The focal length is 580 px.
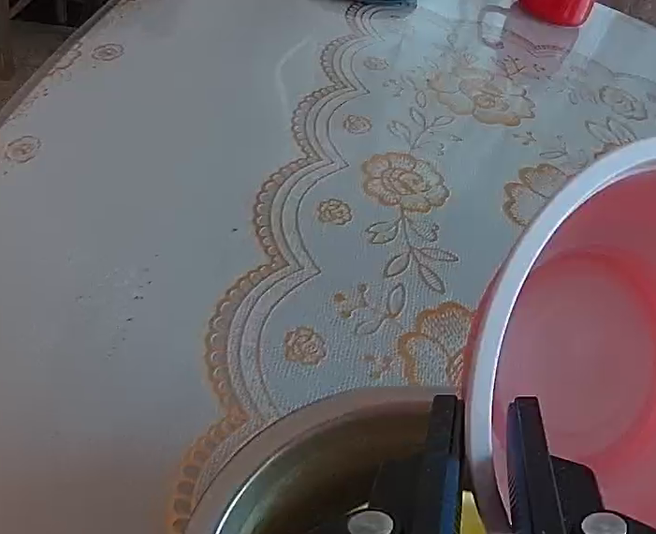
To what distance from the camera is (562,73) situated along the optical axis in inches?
19.87

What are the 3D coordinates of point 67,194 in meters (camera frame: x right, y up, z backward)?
(-0.158, 0.041, -0.318)

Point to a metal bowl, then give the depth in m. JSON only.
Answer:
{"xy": [288, 450], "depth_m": 0.190}

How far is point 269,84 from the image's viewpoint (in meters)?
0.411

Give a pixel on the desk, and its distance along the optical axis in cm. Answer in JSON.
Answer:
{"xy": [110, 243], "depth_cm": 30.1}

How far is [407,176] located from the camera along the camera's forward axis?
1.209ft

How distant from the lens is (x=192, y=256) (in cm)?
30.4

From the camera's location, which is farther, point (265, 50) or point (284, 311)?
point (265, 50)

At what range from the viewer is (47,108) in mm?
363

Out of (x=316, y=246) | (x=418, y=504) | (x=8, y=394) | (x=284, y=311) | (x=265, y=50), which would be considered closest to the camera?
(x=418, y=504)

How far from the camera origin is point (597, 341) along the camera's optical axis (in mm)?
153

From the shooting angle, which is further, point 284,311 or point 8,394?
point 284,311

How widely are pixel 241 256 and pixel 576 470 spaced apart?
243 millimetres

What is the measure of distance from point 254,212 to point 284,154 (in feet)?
0.182

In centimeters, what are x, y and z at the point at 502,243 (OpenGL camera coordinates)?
(10.7, 1.5, -34.4)

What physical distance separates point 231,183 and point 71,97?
0.150 m

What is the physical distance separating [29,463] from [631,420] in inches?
9.44

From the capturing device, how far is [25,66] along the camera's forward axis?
1.686 metres

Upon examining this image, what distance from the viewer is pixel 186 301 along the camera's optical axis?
28.5 cm
